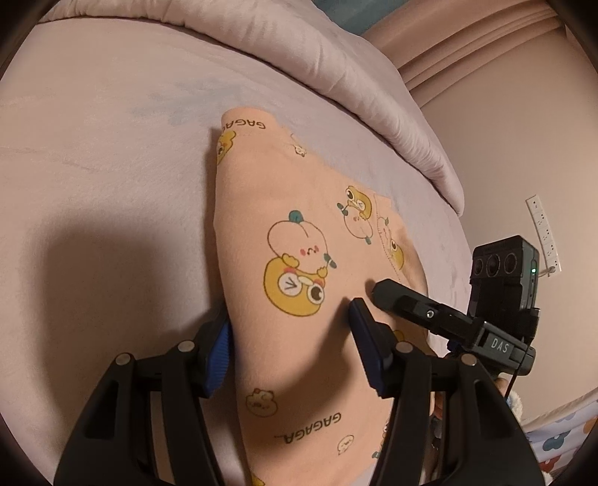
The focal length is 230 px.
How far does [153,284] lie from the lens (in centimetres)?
7.7

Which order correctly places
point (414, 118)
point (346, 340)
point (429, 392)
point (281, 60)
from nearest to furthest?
point (429, 392), point (346, 340), point (281, 60), point (414, 118)

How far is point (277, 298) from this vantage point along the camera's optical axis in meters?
0.09

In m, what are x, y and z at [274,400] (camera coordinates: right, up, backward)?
(-0.010, -0.062, -0.077)

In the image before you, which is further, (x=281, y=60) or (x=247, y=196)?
(x=281, y=60)

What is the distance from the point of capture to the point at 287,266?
0.324 feet

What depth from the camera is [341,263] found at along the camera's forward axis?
12.5 cm

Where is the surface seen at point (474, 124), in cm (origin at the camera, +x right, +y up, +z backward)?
(93.0, 64.1, -82.1)

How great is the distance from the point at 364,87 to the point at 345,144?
4.14 inches

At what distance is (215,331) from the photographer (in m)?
0.08

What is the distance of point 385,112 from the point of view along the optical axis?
291mm

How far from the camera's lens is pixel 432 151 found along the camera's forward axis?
0.41 metres

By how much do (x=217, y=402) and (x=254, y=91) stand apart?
0.22 meters

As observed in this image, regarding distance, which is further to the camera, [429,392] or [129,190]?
[129,190]

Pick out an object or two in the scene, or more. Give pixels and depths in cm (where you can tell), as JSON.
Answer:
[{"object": "rolled pale duvet", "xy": [336, 75], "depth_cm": 22.1}, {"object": "socket strip", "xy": [543, 232]}, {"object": "small peach garment", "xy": [299, 232], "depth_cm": 11.0}]

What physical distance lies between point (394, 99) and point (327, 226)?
31.3 cm

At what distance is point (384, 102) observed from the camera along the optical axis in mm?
278

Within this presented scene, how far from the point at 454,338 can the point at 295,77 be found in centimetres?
30.1
